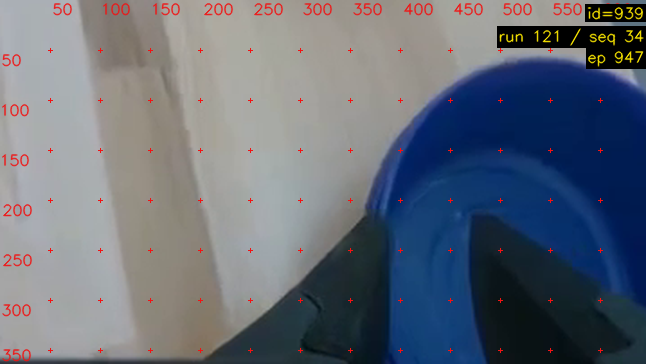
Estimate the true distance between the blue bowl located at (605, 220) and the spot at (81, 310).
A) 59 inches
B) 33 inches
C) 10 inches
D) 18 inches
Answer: C
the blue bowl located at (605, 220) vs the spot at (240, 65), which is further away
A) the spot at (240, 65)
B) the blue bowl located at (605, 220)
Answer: A
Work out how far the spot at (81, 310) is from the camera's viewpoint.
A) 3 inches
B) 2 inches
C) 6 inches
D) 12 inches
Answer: D
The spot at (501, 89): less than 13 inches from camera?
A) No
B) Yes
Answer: B
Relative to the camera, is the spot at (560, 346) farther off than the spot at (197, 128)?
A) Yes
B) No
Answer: B
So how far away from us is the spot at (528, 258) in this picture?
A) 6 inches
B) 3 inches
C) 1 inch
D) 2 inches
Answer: B
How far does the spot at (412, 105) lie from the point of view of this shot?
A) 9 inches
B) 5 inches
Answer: A
